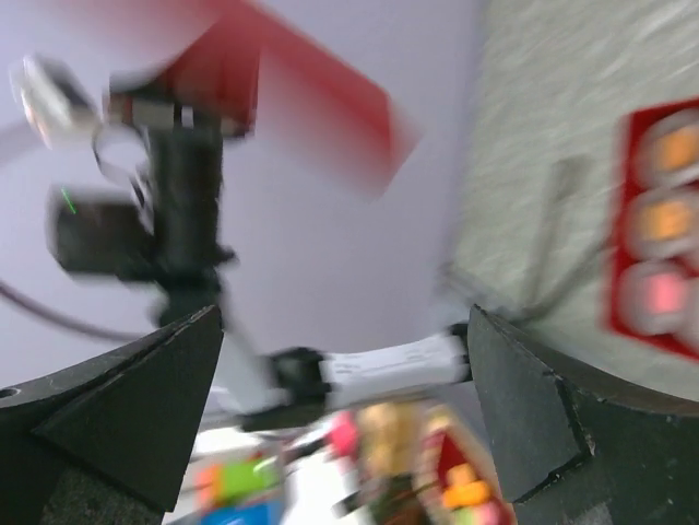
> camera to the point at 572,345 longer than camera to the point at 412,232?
no
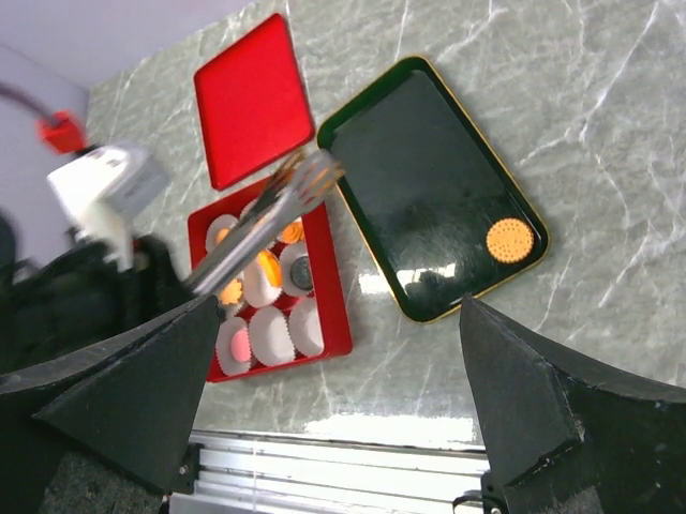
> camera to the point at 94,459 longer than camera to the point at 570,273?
no
